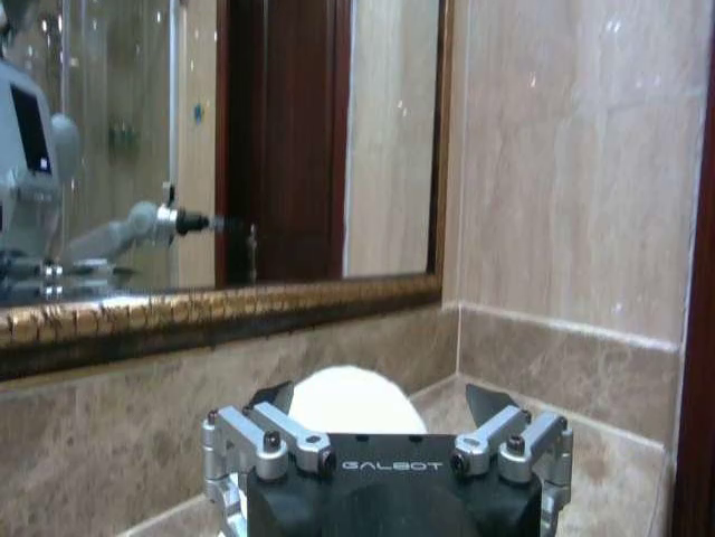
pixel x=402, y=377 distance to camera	0.657 m
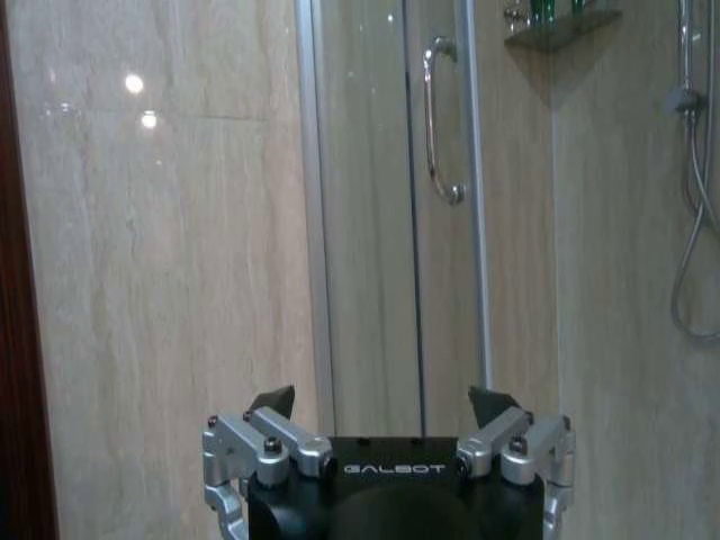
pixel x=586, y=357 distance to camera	1.176 m
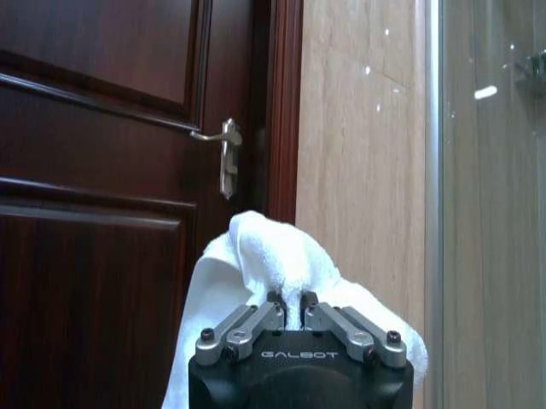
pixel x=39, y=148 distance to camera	0.527 m
